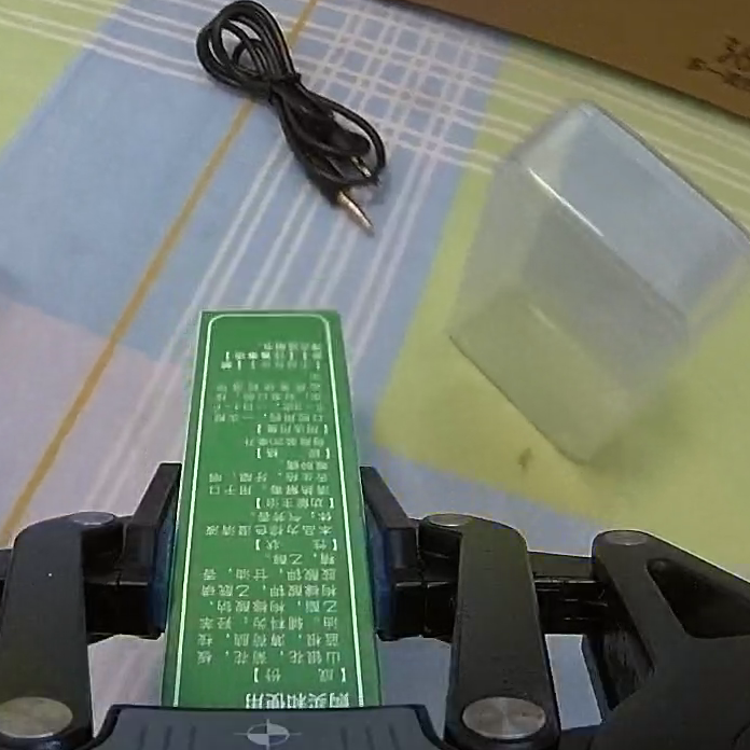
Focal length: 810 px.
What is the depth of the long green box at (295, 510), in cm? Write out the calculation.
Actual size: about 2.6 cm
Edge pixels: (177, 510), (365, 510)
Size in pixels = 365 - 177 = 188 px
Depth = focal length * actual size / size in pixels = 810 * 2.6 / 188 = 11.2 cm
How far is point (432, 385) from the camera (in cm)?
22.1
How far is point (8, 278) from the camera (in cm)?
24.0
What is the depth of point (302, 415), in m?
0.12
